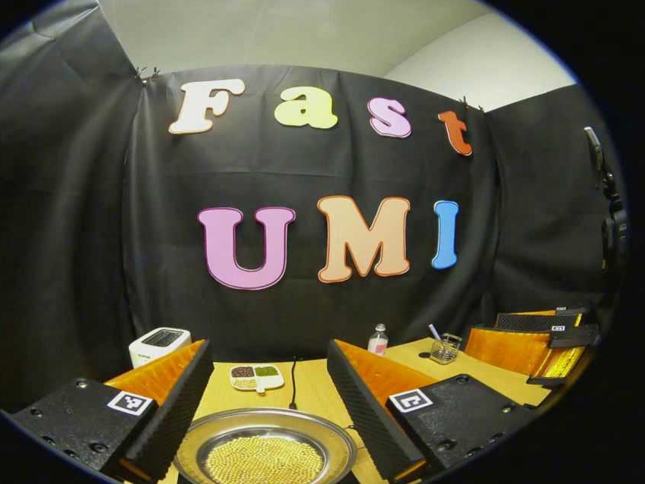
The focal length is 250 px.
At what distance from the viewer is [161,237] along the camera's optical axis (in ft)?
2.21

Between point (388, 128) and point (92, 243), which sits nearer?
point (92, 243)

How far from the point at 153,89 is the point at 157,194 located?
1.883 feet

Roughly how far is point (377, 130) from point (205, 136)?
0.62m

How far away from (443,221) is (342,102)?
0.63 metres

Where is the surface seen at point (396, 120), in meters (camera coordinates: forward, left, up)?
(0.821, -0.320, 0.530)

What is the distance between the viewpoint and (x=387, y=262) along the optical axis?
81.2cm

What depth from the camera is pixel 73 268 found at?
38.1cm

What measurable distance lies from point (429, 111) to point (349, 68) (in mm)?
1156

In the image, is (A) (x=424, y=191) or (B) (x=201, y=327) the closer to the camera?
(B) (x=201, y=327)

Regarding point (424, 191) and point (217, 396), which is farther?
point (424, 191)

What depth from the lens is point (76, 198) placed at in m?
0.39

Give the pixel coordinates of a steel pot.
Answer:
(264, 460)

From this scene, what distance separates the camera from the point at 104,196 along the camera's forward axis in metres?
0.53

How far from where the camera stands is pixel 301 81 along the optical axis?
0.75 m

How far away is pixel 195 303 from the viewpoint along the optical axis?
0.70 m

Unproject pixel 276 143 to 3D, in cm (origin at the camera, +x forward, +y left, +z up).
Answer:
(73.7, 14.1, 37.1)

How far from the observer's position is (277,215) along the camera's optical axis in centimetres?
74.1
